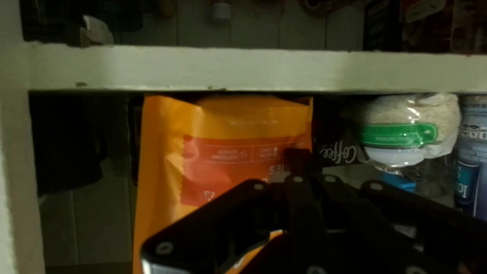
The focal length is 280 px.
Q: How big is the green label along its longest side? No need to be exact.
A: 6 centimeters
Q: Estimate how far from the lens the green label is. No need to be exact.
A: 22 centimeters
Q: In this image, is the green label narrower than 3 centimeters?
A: yes
